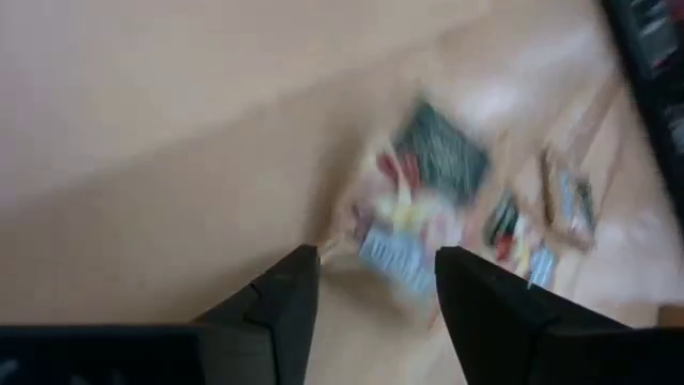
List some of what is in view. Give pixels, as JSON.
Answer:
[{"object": "tea sachet", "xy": [412, 218]}]

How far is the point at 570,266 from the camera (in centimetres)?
19.8

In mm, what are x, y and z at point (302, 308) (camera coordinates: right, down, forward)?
(-9, 26, 80)

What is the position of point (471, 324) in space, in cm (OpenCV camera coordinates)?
(3.0, 3.0, 8.1)

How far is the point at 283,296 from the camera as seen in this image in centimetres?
6.9

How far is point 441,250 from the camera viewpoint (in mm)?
102

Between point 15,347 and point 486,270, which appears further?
point 486,270

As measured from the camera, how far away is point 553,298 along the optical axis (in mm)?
69

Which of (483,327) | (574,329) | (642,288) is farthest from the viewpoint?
(642,288)

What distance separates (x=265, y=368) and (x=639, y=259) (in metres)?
0.341

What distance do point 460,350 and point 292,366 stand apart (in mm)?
44

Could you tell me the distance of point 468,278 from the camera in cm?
8.2

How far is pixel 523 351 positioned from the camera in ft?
0.206

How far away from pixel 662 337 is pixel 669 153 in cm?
47.8

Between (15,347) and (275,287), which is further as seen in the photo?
(275,287)

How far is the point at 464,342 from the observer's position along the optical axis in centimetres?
8.5

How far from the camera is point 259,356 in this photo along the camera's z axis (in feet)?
0.171

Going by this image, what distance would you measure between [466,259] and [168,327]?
74 mm
